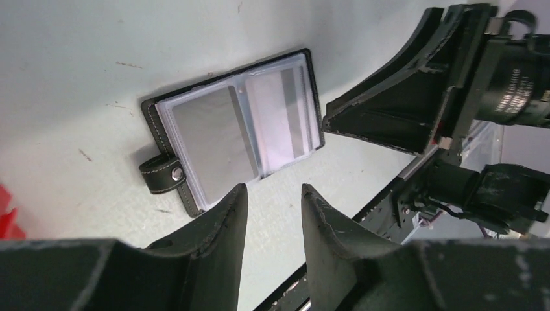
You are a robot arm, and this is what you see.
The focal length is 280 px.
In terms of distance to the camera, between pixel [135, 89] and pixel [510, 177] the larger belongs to pixel [510, 177].
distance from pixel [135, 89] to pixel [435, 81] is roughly 21.0cm
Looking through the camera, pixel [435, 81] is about 19.5cm away.
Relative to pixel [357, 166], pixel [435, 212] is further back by 14.6cm.
